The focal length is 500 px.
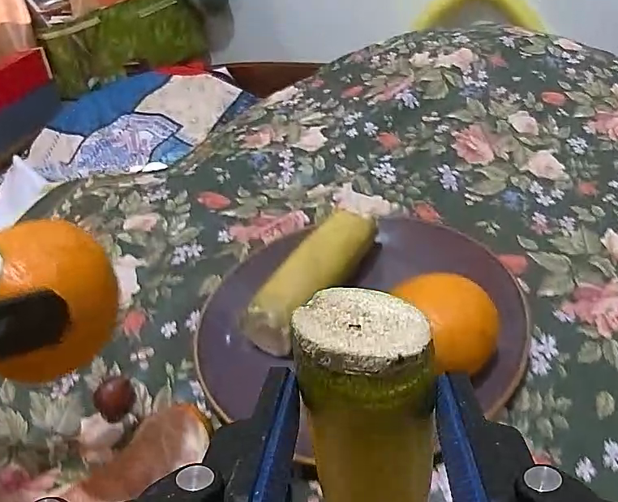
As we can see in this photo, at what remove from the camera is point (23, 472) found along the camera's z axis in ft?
0.76

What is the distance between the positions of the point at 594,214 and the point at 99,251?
0.35m

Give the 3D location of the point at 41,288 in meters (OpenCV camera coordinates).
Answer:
(-0.087, 0.011, 0.146)

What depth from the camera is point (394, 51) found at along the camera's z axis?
0.62 meters

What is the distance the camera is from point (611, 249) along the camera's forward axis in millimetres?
321

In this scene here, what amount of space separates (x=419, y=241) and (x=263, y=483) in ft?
0.88

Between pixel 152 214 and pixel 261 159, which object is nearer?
pixel 152 214

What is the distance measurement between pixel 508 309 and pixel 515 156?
0.22 meters

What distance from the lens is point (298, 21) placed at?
156.4cm

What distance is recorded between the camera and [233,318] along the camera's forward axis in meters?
0.30

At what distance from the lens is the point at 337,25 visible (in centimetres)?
151.1

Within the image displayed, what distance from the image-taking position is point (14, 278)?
0.14 meters

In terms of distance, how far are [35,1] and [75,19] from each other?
31.3cm

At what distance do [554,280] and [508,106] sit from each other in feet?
0.81

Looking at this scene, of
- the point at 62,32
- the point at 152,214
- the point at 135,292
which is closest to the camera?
the point at 135,292

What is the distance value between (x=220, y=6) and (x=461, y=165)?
1.47 m

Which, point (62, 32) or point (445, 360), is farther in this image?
point (62, 32)

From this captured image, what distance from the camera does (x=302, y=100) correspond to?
645mm

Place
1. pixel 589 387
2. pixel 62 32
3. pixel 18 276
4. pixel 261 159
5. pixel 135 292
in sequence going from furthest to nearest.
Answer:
pixel 62 32 > pixel 261 159 > pixel 135 292 > pixel 589 387 > pixel 18 276

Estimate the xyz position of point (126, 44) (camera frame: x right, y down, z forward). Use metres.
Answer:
(-0.592, -0.654, 1.435)

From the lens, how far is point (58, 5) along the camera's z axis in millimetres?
1458

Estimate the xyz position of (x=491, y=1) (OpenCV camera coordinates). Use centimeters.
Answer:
(49.1, -70.2, 120.9)

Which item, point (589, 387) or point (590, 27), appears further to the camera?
point (590, 27)
